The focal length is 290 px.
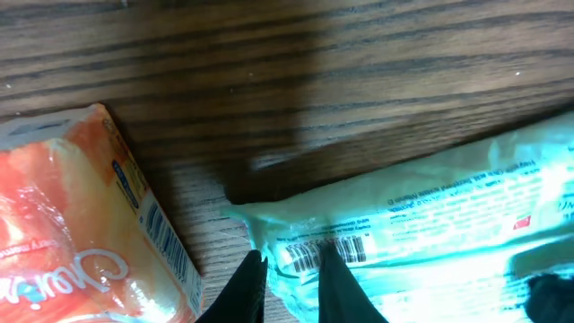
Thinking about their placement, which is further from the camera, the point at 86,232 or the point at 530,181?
the point at 530,181

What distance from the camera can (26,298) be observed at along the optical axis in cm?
7.5

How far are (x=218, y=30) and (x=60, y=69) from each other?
0.137 feet

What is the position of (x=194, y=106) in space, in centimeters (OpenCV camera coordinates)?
(-2.6, -1.6, 8.1)

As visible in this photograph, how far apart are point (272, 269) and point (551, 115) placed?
10.3 cm

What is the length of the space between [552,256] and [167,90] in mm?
139

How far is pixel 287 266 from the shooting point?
0.097 meters

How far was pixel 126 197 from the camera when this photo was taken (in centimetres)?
7.5

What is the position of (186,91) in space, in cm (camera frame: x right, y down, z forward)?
(-2.7, -1.9, 7.9)

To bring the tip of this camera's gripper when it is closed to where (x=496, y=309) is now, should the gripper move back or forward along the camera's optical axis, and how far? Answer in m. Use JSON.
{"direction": "forward", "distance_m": 0.018}

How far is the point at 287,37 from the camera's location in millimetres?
74

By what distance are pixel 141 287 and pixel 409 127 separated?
89 mm

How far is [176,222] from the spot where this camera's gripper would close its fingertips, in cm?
4.0

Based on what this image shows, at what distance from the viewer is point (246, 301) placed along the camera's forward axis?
2.51 inches

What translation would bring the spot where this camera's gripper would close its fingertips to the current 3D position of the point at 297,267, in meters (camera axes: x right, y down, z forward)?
(0.004, 0.001, 0.001)

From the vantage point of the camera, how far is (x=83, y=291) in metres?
0.075

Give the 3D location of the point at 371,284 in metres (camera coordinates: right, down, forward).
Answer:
(0.030, 0.044, 0.104)

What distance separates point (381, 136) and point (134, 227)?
7.5 cm

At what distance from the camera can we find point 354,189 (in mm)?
93

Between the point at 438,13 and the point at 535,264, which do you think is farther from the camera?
the point at 535,264

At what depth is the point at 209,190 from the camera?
0.308 ft

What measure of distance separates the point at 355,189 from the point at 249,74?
0.048 meters

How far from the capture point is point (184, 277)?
96 mm

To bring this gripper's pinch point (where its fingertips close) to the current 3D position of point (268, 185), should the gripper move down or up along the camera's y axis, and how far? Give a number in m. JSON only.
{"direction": "up", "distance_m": 0.026}

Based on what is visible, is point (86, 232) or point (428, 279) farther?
point (428, 279)
